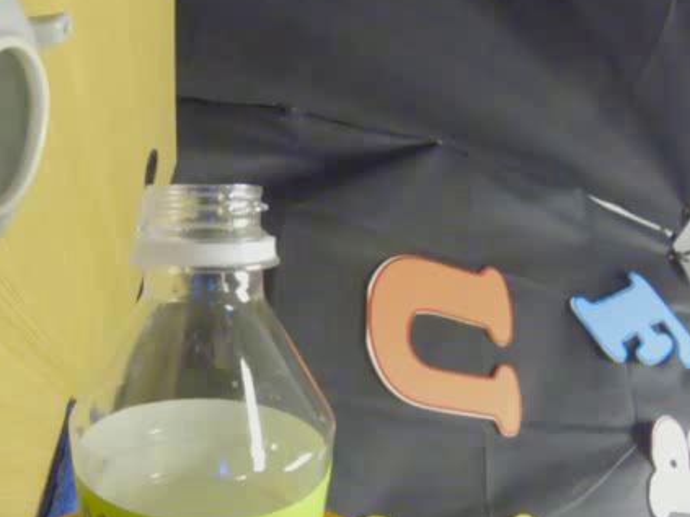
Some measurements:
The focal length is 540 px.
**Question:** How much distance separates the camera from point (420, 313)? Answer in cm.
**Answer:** 83.2 centimeters

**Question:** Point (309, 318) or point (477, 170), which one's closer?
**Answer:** point (309, 318)

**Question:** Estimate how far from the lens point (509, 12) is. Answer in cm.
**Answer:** 84.4 centimeters

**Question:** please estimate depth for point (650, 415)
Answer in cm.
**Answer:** 91.2 centimeters

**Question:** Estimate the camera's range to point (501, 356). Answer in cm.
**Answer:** 84.7 centimeters

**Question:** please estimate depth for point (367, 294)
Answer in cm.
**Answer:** 81.5 centimeters

